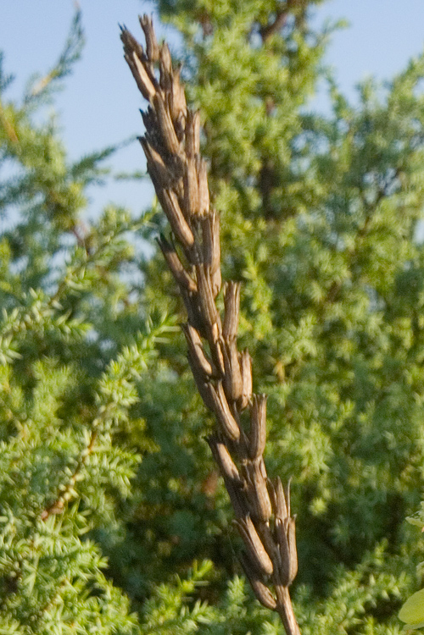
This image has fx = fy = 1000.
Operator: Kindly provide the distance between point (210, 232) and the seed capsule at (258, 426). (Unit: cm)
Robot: ~8.2 cm
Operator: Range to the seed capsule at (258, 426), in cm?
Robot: ~40.4 cm
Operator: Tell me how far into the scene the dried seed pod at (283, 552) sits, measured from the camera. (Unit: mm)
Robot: ~403 mm
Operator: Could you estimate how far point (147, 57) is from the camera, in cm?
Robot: ~44.3 cm
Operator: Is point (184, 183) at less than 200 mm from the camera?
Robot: no
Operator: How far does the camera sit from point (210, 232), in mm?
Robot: ~413 mm
